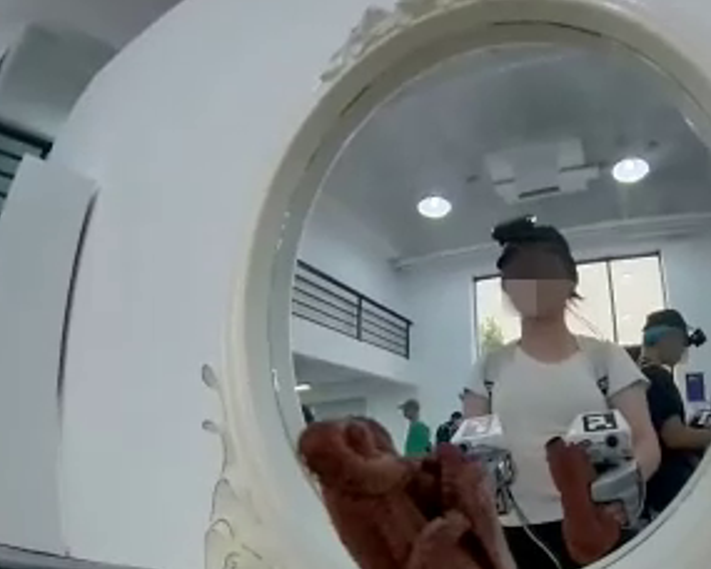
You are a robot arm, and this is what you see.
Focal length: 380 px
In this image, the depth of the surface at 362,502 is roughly 3.4 in.
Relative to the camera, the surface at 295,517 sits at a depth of 12.0 in.
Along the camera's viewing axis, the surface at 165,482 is 17.8 in out.
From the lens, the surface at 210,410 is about 16.4 in away.
